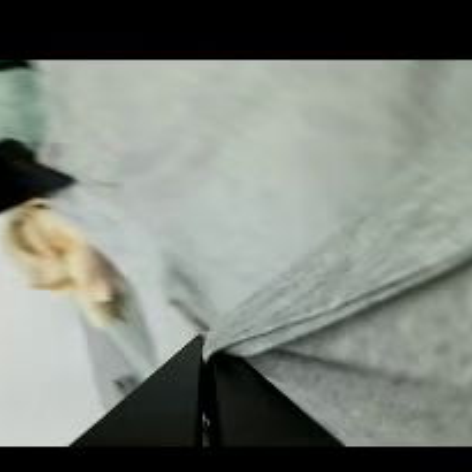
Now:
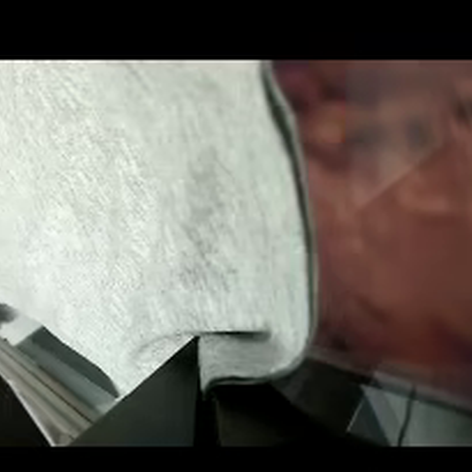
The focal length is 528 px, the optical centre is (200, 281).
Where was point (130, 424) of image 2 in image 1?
on the gripper
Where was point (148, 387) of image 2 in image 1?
on the gripper
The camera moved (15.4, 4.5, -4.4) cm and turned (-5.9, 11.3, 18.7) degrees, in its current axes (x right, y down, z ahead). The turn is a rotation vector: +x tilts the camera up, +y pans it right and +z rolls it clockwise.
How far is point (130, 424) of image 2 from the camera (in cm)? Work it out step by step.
In image 1: it moves with the camera, so can't triangulate
Estimated depth ~ 13.3 cm
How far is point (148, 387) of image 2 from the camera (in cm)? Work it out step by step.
In image 1: it moves with the camera, so can't triangulate
Estimated depth ~ 15.4 cm
